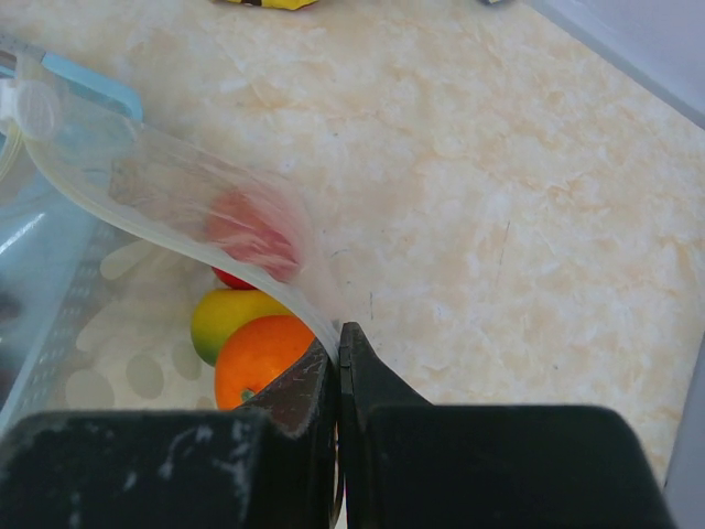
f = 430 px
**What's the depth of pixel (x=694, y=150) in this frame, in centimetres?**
roughly 50.7 centimetres

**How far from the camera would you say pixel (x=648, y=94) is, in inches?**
roughly 19.5 inches

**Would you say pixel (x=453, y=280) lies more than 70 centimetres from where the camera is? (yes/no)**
no

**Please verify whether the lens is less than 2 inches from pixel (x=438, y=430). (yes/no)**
yes

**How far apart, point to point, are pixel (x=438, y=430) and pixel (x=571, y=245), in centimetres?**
roughly 47.1 centimetres

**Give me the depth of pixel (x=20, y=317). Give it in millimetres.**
roughly 312 millimetres

